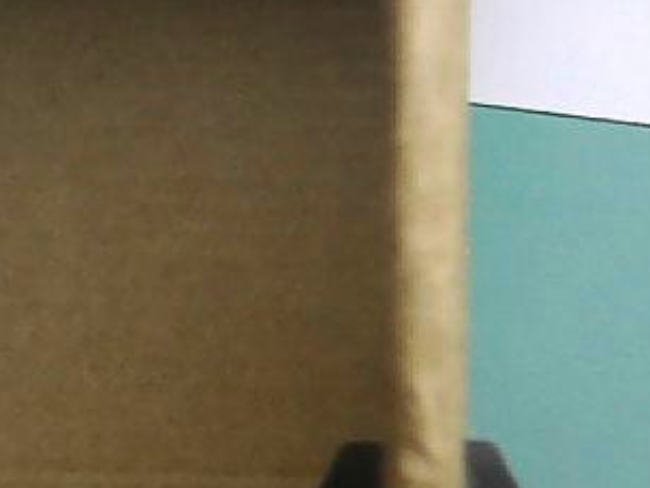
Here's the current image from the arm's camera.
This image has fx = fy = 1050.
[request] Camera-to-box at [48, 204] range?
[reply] 7in.
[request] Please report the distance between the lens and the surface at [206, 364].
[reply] The camera is 7in from the surface at [206, 364].
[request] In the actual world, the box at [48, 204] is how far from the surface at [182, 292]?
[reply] Approximately 1in.
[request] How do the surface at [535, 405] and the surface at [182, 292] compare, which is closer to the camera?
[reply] The surface at [182, 292] is closer.
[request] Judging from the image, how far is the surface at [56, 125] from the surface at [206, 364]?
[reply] 2in
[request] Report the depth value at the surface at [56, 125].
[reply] The surface at [56, 125] sits about 7in away.
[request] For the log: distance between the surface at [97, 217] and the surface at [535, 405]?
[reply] I get 12in.
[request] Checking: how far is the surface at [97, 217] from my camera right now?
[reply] 7in or so.
